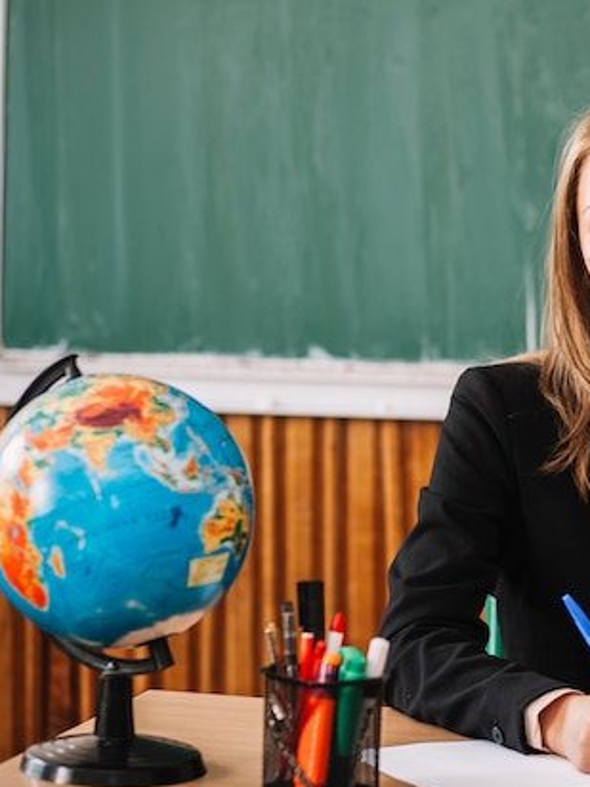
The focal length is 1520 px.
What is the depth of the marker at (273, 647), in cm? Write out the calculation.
Edge pixels: (270, 622), (276, 667)
Real span across the view: about 4.1 cm
Span in pixels = sqrt((276 - 270)^2 + (667 - 622)^2) = 45 px
Distance = focal length * real span / span in pixels = 1520 * 4.1 / 45 = 138.5 cm
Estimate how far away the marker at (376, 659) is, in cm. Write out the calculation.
Edge pixels: (380, 636), (372, 678)
Real span across the view: about 3.8 cm
Span in pixels = sqrt((380 - 372)^2 + (678 - 636)^2) = 43 px
Distance = focal length * real span / span in pixels = 1520 * 3.8 / 43 = 134.3 cm
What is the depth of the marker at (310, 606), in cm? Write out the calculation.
Edge pixels: (314, 579), (317, 639)
Real span across the view: about 5.6 cm
Span in pixels = sqrt((317 - 314)^2 + (639 - 579)^2) = 60 px
Distance = focal length * real span / span in pixels = 1520 * 5.6 / 60 = 141.9 cm
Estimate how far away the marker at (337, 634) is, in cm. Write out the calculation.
Edge pixels: (340, 612), (334, 652)
Real span across the view: about 3.7 cm
Span in pixels = sqrt((340 - 334)^2 + (652 - 612)^2) = 40 px
Distance = focal length * real span / span in pixels = 1520 * 3.7 / 40 = 140.6 cm
